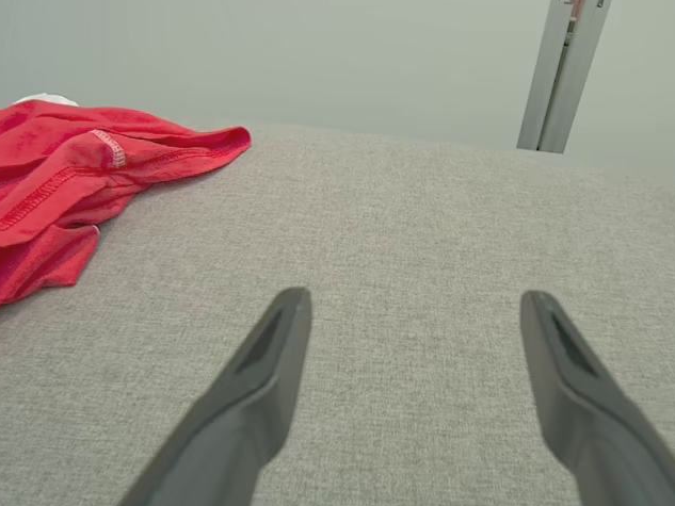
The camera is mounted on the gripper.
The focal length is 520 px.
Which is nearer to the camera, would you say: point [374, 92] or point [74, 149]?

Point [74, 149]

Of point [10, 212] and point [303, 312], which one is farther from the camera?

Point [10, 212]

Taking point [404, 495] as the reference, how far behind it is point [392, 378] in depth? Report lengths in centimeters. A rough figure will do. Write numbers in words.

Four centimetres

